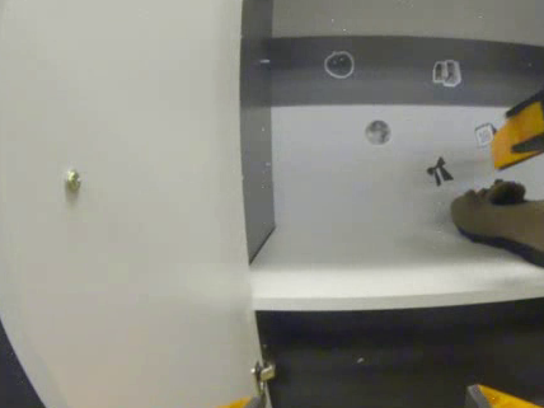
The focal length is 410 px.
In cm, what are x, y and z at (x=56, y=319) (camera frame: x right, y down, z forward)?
(-7.7, 4.4, 12.2)

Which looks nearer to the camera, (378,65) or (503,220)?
(503,220)

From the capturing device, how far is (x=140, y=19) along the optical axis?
0.169m

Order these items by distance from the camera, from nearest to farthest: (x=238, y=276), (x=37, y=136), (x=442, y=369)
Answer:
(x=37, y=136) → (x=238, y=276) → (x=442, y=369)

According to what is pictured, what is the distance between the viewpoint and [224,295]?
11.99 inches

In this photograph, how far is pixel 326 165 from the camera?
0.622 meters

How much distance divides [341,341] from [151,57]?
0.533 metres

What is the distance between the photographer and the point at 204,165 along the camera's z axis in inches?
10.53

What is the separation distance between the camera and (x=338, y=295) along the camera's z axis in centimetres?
36.8

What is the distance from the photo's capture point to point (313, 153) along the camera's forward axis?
0.621 metres

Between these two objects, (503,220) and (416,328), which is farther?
(416,328)

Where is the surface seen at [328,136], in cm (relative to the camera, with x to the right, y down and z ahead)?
(8.5, -11.8, 61.2)

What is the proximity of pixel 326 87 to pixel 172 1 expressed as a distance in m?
0.430

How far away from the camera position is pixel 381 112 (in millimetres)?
594

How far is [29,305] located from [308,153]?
54.4cm

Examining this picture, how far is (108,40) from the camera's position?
147mm

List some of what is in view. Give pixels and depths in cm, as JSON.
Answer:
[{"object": "brown fuzzy shoe", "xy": [519, 223], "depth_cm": 38.2}]

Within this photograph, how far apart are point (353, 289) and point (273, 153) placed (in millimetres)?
318
